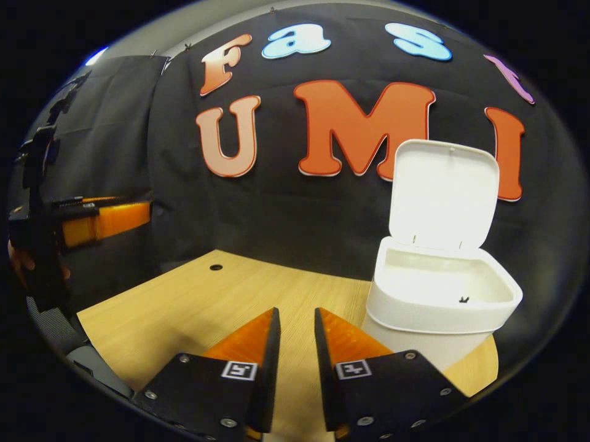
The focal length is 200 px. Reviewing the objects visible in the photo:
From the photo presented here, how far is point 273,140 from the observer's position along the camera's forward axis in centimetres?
51.2

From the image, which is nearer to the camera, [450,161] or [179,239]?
[450,161]

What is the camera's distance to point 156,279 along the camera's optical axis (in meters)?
0.517

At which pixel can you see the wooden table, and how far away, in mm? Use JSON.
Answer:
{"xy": [187, 303], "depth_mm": 436}

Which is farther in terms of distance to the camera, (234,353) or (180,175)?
(180,175)

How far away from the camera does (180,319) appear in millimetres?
372

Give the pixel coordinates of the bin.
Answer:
(439,309)

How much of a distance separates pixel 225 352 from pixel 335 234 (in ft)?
1.654

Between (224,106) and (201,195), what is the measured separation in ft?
1.188

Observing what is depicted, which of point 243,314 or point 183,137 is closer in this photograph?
point 243,314

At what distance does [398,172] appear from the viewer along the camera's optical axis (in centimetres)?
26.7

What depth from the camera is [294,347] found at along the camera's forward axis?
33.2 cm

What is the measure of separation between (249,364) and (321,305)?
0.460 m

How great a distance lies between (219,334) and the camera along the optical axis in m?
0.349

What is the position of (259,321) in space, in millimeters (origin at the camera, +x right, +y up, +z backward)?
(-24, -78, -116)

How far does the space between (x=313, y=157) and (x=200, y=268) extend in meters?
0.554

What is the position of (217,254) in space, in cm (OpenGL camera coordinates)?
(-31.1, -15.2, -74.0)

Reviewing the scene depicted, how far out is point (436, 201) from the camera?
0.258 meters

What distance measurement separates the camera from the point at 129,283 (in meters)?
0.664
